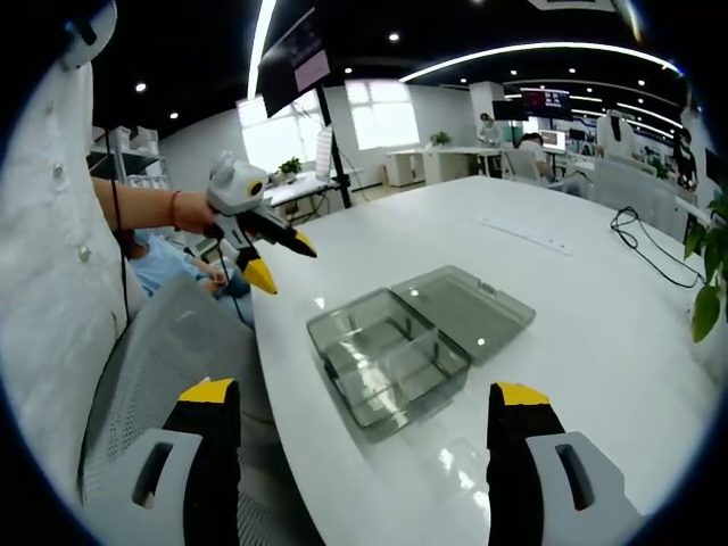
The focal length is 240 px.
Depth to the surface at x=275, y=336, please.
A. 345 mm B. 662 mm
A
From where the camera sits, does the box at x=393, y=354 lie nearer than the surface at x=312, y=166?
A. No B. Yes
B
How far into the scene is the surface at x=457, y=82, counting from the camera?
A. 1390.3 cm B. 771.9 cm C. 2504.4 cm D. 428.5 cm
D
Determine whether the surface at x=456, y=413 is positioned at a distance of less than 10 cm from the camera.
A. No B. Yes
A
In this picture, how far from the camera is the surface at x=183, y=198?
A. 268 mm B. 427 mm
A
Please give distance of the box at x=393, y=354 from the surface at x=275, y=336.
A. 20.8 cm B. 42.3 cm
A
